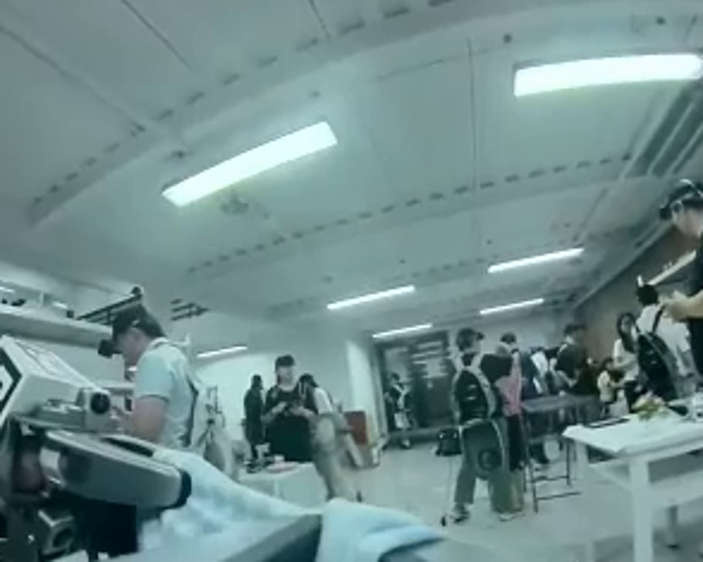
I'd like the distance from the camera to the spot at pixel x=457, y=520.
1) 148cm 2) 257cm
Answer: 2) 257cm
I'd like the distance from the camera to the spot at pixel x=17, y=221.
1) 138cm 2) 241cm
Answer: 2) 241cm
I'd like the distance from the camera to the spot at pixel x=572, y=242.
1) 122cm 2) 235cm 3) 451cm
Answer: 3) 451cm
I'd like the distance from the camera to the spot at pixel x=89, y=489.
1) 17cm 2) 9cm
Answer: 1) 17cm
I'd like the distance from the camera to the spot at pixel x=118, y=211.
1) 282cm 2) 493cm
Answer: 1) 282cm
